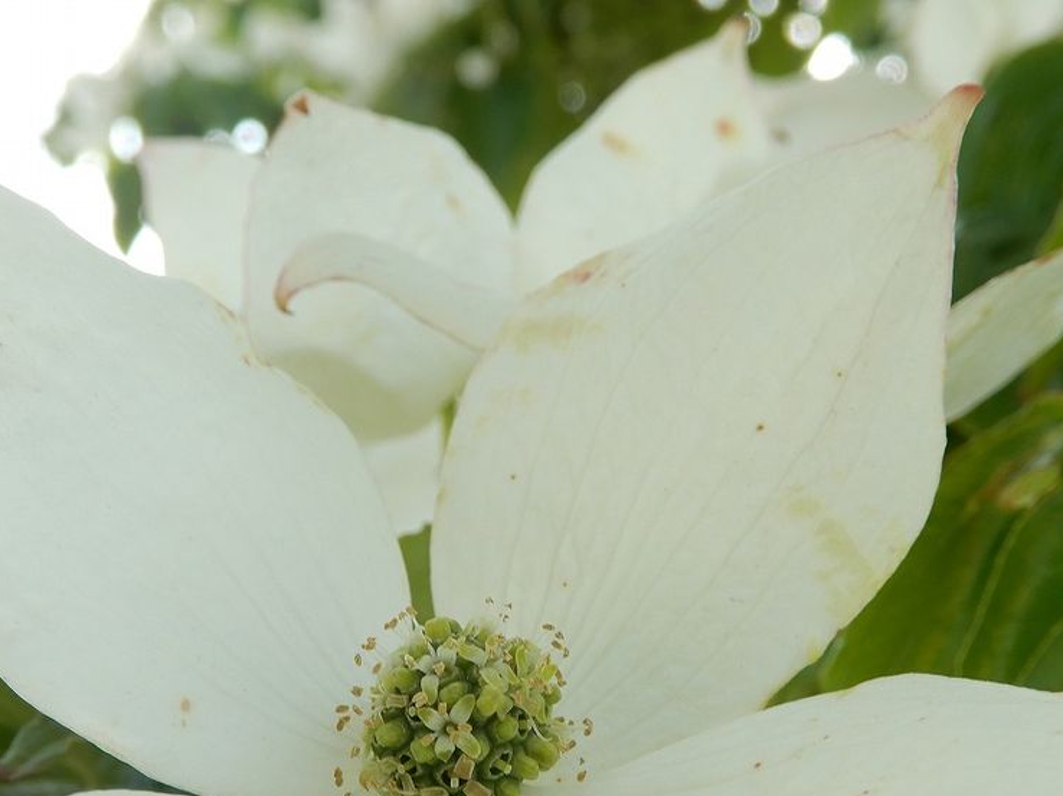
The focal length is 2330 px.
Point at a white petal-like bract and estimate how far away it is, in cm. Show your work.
Location: (713, 439)
Edges: (562, 770), (972, 92)
Span in pixels = √((972 − 562)² + (770 − 92)²) = 792 px
Real span ≈ 3.8 cm
Distance = focal length × real span / span in pixels = 2330 × 3.8 / 792 = 11.2 cm
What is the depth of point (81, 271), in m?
0.109
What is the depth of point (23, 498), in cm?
10.7
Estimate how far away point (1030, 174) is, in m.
0.178
